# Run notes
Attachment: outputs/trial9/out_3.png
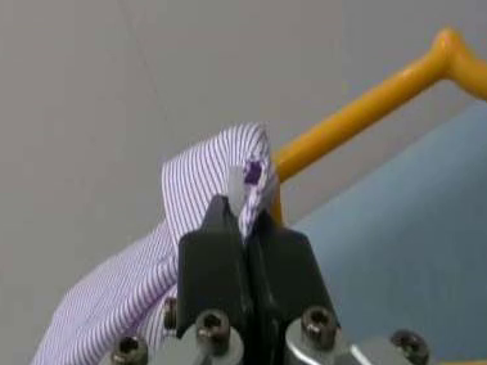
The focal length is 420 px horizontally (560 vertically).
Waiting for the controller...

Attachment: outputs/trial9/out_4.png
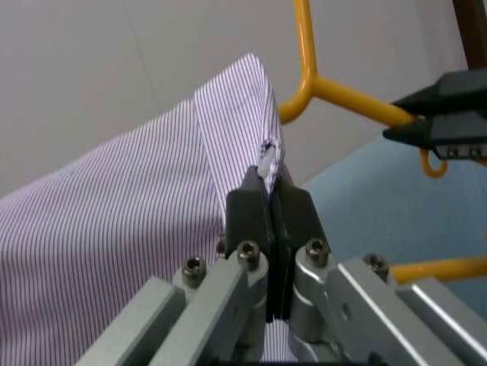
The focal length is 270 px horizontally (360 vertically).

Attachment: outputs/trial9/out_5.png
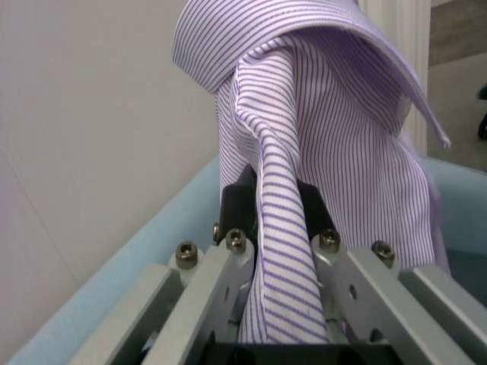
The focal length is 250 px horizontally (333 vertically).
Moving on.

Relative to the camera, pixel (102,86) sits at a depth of 0.48 m.
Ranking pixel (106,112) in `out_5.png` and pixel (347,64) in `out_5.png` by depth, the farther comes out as pixel (106,112) in `out_5.png`.
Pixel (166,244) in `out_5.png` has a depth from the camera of 0.50 m.
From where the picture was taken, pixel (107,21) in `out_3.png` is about 0.55 m away.
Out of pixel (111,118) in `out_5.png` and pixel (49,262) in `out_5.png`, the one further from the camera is pixel (111,118) in `out_5.png`.
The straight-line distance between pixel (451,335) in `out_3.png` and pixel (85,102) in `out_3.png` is 0.53 m.
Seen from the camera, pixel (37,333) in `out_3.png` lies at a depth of 0.55 m.
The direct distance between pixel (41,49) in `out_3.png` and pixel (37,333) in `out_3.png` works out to 0.30 m.
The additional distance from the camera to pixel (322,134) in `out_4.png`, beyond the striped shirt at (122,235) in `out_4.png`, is 0.51 m.
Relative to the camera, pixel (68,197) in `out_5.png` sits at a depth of 0.44 m.
